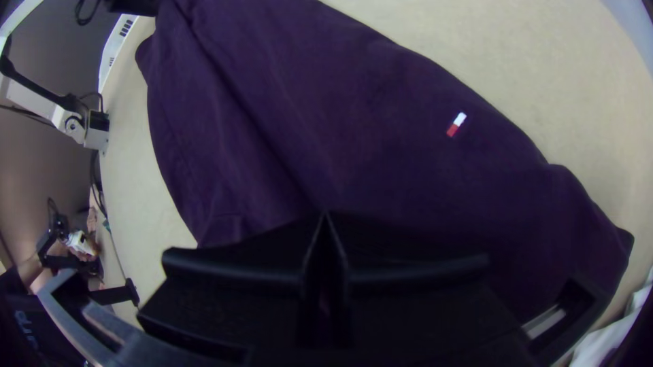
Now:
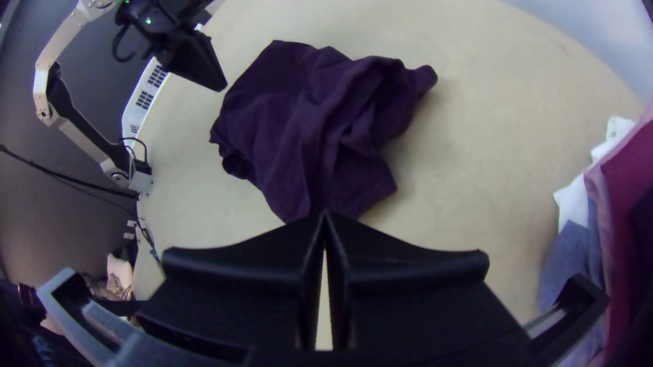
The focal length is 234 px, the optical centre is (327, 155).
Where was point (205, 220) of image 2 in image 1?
[141, 216]
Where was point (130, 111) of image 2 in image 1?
[113, 42]
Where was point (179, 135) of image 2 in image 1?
[131, 88]
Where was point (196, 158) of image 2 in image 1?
[138, 127]
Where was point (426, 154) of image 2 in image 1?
hidden
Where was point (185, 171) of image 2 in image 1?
[129, 141]
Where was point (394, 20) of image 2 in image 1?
out of view
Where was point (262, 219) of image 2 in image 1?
hidden
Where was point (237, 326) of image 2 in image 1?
on the gripper
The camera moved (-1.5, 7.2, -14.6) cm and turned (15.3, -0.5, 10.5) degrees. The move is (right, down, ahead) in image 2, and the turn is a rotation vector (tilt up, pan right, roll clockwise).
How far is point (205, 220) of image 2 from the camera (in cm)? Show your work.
Match in image 1: (141, 216)
Lens distortion: too large to triangulate
Estimated depth ~ 34.2 cm
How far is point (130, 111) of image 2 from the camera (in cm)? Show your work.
Match in image 1: (113, 42)
Lens distortion: too large to triangulate
Estimated depth ~ 82.2 cm
